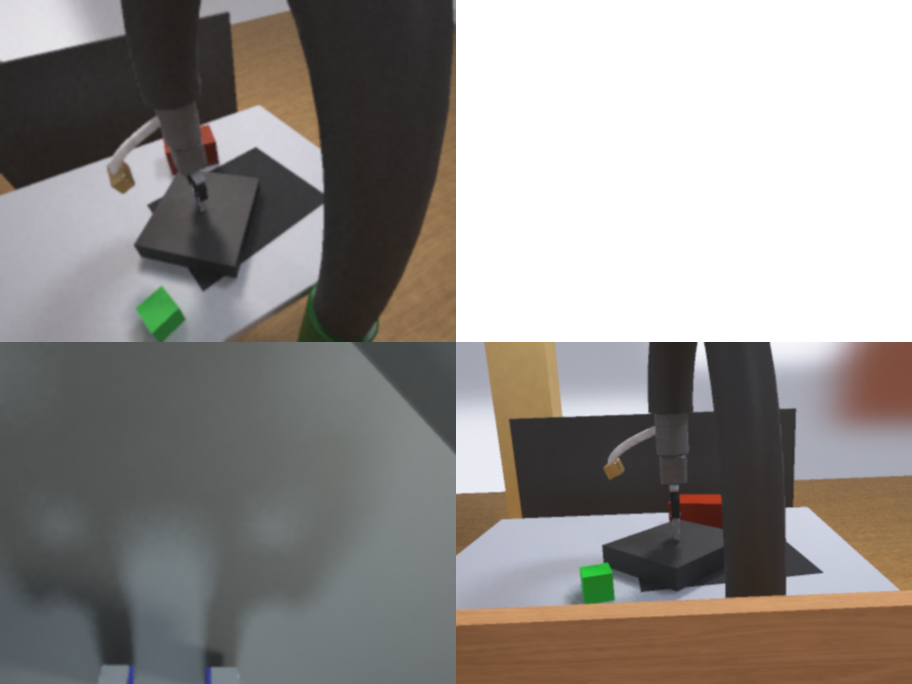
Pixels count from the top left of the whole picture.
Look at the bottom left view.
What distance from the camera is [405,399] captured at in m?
0.12

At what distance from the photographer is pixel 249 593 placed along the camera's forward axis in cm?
13.8

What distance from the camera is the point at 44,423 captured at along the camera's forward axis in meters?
0.12

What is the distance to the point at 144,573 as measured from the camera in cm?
13.3

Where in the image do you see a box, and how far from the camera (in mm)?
(143, 525), 128 mm
